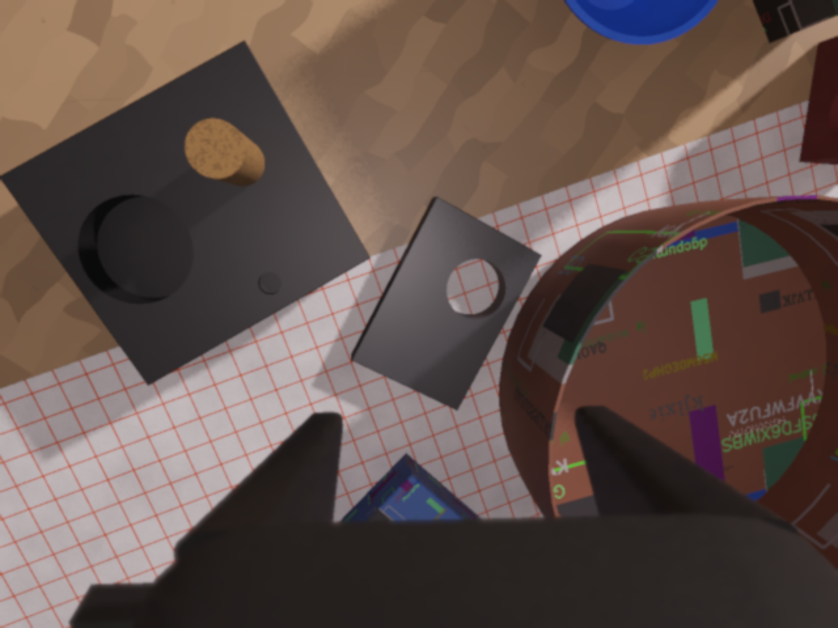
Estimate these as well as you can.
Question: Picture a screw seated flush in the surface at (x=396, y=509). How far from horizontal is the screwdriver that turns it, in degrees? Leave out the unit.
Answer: 90

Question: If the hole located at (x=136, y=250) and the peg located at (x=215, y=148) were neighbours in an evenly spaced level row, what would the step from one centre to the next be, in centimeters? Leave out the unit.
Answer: 6.0

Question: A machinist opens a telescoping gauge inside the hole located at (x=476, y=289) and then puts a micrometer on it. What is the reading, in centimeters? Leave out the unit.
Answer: 3.2

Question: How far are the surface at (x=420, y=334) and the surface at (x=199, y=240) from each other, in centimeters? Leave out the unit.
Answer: 11.8

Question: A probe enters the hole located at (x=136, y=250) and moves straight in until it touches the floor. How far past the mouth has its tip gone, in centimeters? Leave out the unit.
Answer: 2.0

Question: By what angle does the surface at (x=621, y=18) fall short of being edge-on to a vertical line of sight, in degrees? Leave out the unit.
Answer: 40

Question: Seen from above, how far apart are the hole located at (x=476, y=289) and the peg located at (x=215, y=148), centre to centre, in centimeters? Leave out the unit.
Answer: 12.9

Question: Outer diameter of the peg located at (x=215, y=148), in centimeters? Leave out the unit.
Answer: 2.0

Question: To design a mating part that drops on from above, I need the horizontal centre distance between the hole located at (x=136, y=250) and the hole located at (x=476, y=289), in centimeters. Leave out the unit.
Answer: 16.1

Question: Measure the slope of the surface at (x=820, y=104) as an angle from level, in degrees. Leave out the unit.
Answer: 90

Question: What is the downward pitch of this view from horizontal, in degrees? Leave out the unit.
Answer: 78

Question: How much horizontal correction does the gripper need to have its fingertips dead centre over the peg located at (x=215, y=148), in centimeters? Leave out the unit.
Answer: 9.2

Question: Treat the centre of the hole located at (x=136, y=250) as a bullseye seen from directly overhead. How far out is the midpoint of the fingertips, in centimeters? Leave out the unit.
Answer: 11.5

